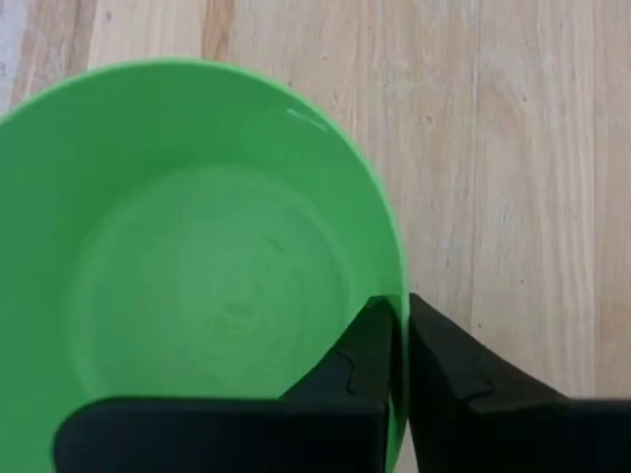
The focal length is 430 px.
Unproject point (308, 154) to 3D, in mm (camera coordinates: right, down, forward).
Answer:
(-2, -23, 118)

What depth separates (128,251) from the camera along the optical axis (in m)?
0.136

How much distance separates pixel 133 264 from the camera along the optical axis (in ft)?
0.444

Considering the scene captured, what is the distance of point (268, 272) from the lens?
0.133 meters

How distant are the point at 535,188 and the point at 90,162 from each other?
13.6 centimetres

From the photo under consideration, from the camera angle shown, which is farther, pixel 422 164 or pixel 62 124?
pixel 422 164

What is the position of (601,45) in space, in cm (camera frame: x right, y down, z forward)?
(10.2, -6.9, 14.3)

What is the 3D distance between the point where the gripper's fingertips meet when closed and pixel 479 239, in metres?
0.045

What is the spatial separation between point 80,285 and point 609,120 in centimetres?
18.2

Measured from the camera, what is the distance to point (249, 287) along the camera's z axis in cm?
13.3

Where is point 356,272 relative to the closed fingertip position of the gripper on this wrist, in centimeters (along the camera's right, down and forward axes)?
(-0.7, -0.8, 2.0)

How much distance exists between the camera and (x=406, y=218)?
0.436 ft

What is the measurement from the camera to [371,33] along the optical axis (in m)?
0.140

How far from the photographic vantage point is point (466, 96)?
0.455ft

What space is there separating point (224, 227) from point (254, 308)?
0.087ft

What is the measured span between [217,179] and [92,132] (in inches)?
1.38

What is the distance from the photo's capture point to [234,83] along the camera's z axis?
108mm

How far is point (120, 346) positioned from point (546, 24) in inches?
6.99

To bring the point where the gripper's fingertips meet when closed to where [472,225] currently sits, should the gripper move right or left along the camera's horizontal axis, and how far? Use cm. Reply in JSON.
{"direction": "right", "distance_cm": 3.1}

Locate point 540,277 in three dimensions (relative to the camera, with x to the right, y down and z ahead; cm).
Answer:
(7.3, 1.3, 13.2)

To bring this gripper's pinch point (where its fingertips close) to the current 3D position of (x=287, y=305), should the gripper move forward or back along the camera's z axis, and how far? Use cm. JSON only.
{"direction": "forward", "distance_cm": 2.5}

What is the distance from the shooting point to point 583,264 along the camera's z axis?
13.3 centimetres

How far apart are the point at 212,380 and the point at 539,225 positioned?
0.115 m
